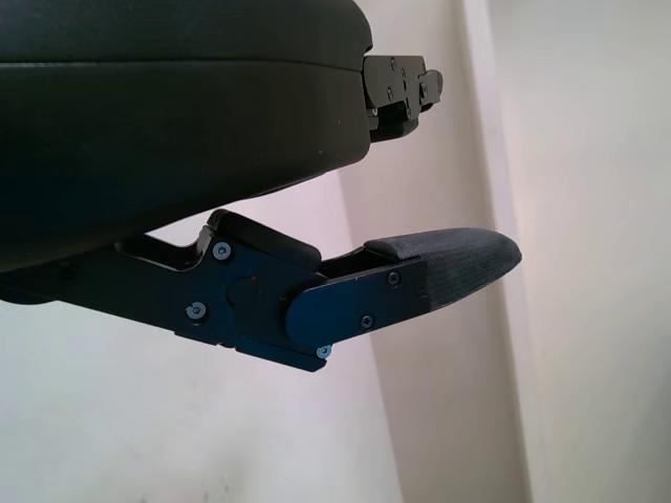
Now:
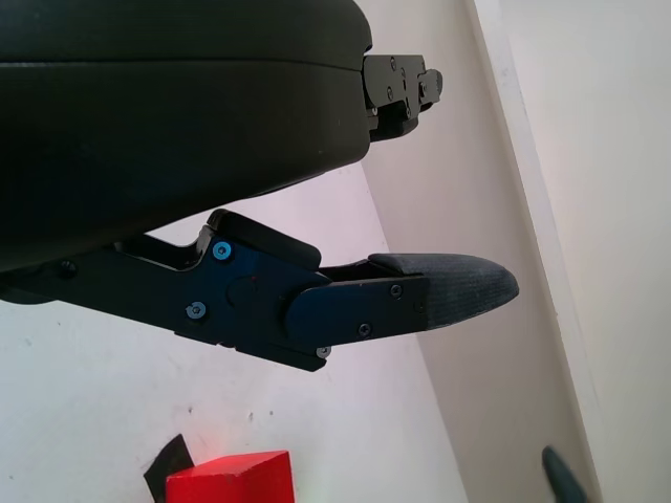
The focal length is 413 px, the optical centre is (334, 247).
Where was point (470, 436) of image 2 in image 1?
[426, 476]
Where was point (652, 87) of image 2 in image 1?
[621, 158]
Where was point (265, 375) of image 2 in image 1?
[227, 446]
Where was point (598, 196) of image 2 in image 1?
[565, 254]
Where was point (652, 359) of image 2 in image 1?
[603, 412]
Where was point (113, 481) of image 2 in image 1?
out of view
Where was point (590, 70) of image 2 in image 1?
[567, 135]
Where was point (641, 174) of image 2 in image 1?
[605, 237]
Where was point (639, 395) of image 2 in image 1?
[588, 445]
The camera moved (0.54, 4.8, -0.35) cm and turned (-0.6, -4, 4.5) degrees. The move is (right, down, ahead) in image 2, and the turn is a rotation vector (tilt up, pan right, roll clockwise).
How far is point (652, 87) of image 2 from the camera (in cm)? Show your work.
Same point in image 1: (621, 158)
Lens distortion: small
Without the rotation = (621, 158) rotated by (0.6, 4, -4.5) degrees = (658, 124)
Shift in y = 124 - 87 = 37 px
Pixels from centre = 124 - 247 = -123 px
Depth = (focal length * move down - pixels from centre * move ahead) / shift = (413 * 4.8 - (-123) * (-0.35)) / 37 = (1982.4 - 43.05) / 37 = 1939.35 / 37 = 52.4 cm
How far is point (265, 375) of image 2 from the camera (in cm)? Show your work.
Same point in image 1: (227, 446)
Lens distortion: small
Without the rotation = (227, 446) rotated by (0.6, 4, -4.5) degrees = (273, 444)
Shift in y = 444 - 375 = 69 px
Pixels from centre = 444 - 247 = 197 px
Depth = (focal length * move down - pixels from centre * move ahead) / shift = (413 * 4.8 - 197 * (-0.35)) / 69 = (1982.4 - (-68.95)) / 69 = 2051.35 / 69 = 29.7 cm
